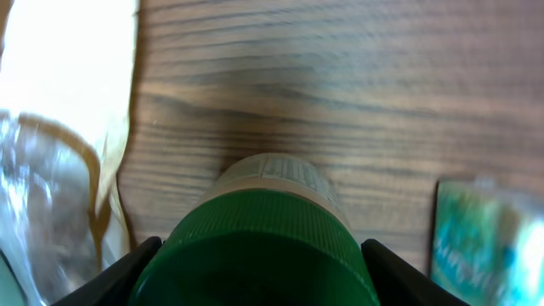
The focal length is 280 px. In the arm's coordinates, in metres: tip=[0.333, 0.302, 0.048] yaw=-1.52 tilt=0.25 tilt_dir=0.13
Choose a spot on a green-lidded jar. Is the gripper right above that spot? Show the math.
Green-lidded jar: at (261, 247)
Spot straight below the gripper: (271, 198)
Gap right in the image: about -0.001 m
Gap up in the image: about 0.020 m (measured parallel to the ground, though from here the point appears below the landing spot)
Image right, in the arm's axes = (cos(yaw), sin(yaw)) = (cos(-1.52), sin(-1.52)) = (0.051, -0.999)
Image up, in the arm's axes = (-sin(yaw), cos(yaw)) = (0.999, 0.051)
Move = gap right * image right + gap up * image up = -0.001 * (0.051, -0.999) + 0.020 * (0.999, 0.051) = (0.020, 0.002) m
New position = tip + move = (0.333, 0.302) + (0.020, 0.002) = (0.353, 0.304) m
Length of the move = sqrt(0.020^2 + 0.002^2) = 0.02010 m
Lined up (within 0.02 m)? 0.02010 >= 0.02, so no
